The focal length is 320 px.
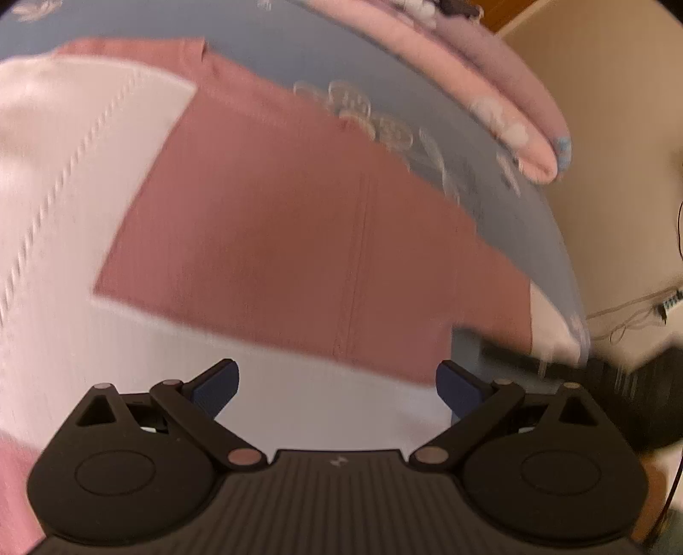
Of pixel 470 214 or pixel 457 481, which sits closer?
pixel 457 481

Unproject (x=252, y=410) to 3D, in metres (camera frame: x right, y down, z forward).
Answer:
(-0.053, 0.076, 0.179)

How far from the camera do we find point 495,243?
0.441 meters

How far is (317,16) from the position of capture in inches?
18.73

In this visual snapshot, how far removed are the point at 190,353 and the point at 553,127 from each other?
958 millimetres

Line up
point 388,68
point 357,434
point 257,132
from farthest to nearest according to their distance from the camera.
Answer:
1. point 388,68
2. point 257,132
3. point 357,434

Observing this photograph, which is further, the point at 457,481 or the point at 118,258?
the point at 118,258

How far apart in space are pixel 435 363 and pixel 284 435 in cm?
15.2

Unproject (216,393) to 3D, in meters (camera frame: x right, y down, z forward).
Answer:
(-0.048, 0.042, 0.114)

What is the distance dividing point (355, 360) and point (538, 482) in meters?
0.189

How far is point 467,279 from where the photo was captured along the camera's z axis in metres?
0.336

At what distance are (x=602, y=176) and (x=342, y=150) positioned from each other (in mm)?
1537

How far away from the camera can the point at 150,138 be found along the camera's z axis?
19.5 centimetres

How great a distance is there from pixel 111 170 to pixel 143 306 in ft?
0.345

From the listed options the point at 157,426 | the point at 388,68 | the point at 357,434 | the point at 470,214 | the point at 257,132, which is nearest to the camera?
the point at 157,426

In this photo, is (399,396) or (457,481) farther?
(399,396)

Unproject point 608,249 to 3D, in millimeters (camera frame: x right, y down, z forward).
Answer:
(1174, -156, 1013)

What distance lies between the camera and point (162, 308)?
0.170m

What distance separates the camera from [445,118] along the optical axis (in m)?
0.546

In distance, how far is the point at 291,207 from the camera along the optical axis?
0.249 m

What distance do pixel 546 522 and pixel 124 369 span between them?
0.192m

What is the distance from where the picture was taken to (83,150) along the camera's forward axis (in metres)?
0.160

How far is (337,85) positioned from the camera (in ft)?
1.250
